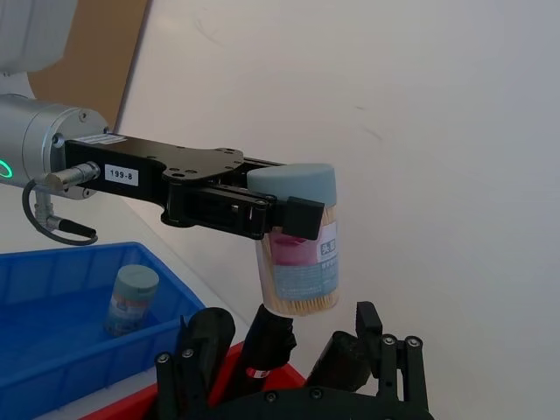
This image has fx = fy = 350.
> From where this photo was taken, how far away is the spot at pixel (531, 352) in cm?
about 33.0 cm
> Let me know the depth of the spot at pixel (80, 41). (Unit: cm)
about 64.7 cm
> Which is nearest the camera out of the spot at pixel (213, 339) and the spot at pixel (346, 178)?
the spot at pixel (213, 339)
